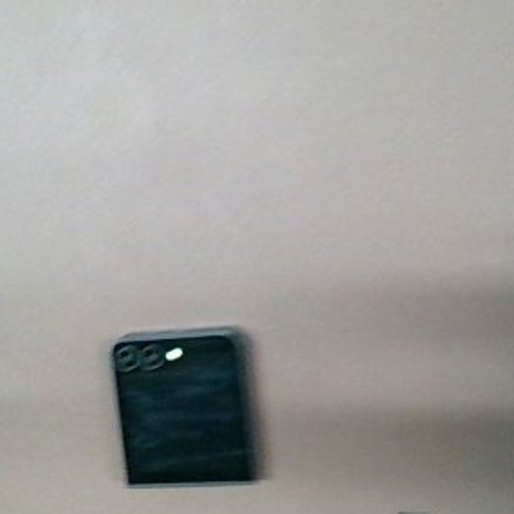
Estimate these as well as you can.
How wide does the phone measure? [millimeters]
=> 74 mm
